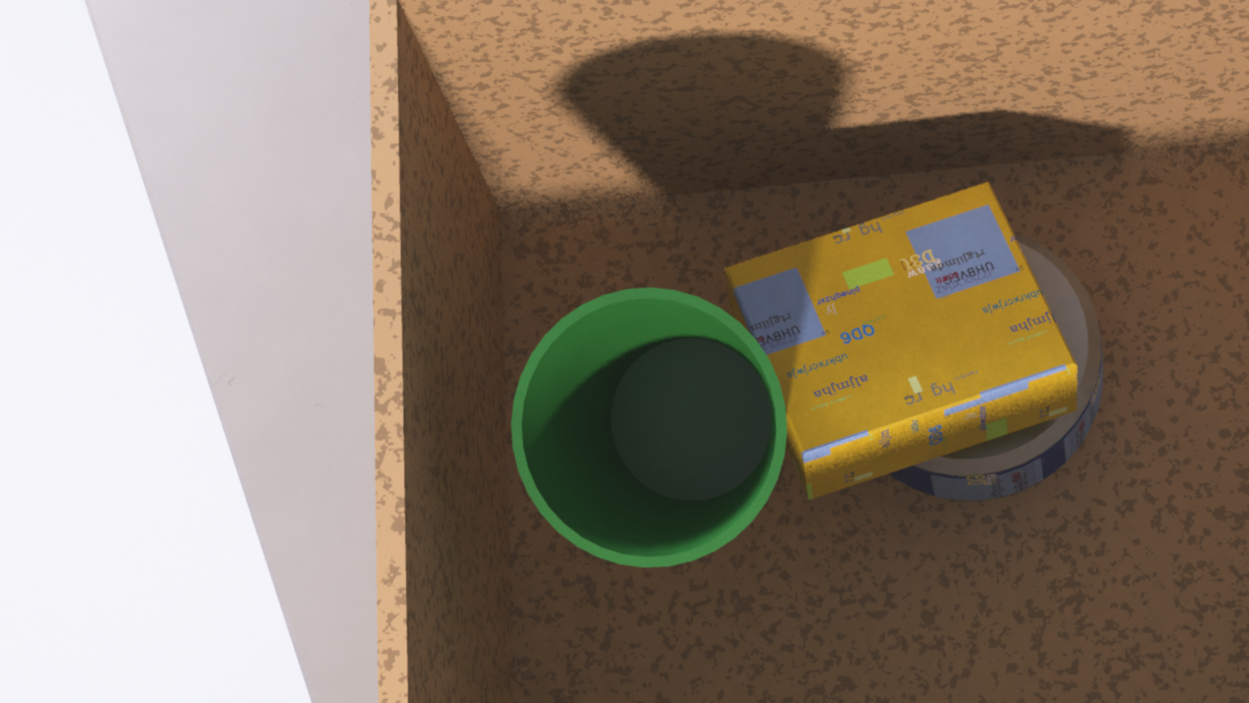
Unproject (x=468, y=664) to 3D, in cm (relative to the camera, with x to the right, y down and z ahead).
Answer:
(-4.7, 9.4, 102.6)

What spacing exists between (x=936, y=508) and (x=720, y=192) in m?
0.135

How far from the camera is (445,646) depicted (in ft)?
3.253

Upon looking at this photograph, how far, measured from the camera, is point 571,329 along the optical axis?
3.185 ft

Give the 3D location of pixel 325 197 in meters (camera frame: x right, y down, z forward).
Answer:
(-0.103, -0.053, 1.175)

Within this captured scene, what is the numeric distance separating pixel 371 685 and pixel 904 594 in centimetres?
17.6

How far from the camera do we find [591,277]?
114.6cm

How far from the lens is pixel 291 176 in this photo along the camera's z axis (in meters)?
1.180

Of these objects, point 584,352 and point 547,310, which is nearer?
point 584,352

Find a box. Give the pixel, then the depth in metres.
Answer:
(905,339), 1.042 metres

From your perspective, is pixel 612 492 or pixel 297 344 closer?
pixel 612 492

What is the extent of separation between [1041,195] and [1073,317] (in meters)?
0.067

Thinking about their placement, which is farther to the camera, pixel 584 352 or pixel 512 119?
pixel 512 119

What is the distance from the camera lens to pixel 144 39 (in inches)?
47.51

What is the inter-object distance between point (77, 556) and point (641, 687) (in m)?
0.877

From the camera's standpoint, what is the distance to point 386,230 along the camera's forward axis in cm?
97.9

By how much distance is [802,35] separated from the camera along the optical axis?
103.9 cm

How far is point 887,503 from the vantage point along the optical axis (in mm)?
1103
